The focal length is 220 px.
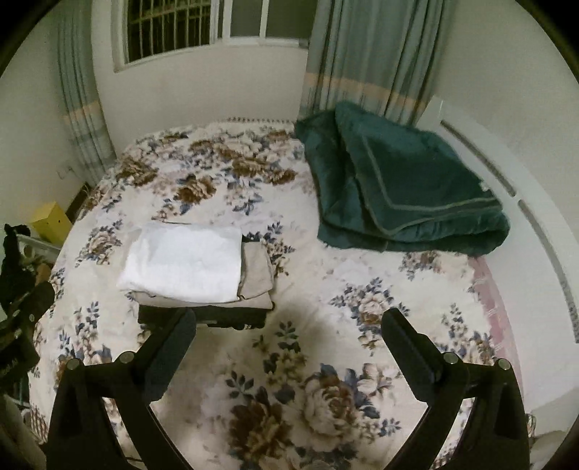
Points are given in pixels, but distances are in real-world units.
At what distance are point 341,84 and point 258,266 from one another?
4.182ft

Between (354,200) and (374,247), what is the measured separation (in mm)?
177

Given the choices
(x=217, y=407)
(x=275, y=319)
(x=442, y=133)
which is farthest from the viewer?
(x=442, y=133)

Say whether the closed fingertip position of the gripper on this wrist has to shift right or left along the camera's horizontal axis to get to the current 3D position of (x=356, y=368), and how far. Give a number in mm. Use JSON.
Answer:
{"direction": "right", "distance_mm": 157}

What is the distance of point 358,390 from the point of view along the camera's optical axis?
397 millimetres

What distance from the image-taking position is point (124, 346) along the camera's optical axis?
0.385 metres

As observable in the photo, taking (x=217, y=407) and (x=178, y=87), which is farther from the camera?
(x=178, y=87)

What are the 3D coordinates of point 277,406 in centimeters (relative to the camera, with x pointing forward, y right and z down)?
(36.7, -1.8, 32.8)

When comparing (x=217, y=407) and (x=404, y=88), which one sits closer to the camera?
(x=217, y=407)

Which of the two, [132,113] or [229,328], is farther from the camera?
[132,113]

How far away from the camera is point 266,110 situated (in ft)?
4.120

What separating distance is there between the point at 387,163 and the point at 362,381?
1.731 ft

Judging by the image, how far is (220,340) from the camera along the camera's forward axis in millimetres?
444

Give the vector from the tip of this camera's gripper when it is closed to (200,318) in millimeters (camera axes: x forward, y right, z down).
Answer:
(229, -153, 92)

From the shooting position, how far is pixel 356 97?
1.125 m

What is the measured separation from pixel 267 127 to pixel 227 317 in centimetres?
102.5

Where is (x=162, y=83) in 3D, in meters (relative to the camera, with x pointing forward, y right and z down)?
(1.001, -0.822, -1.079)

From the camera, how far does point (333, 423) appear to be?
346 millimetres

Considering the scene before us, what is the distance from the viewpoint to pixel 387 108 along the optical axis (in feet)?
3.836

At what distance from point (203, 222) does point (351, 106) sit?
2.854 feet

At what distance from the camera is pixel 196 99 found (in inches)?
44.96

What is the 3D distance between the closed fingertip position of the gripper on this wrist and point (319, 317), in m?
0.407

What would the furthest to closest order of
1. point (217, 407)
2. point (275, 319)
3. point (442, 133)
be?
point (442, 133) → point (275, 319) → point (217, 407)

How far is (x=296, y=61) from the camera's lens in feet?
3.273

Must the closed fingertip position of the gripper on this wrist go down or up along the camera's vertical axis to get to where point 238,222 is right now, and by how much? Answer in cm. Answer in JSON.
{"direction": "up", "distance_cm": 10.9}

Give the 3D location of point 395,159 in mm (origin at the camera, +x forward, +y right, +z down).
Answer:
(503, 286, -227)

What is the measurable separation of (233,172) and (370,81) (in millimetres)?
1069
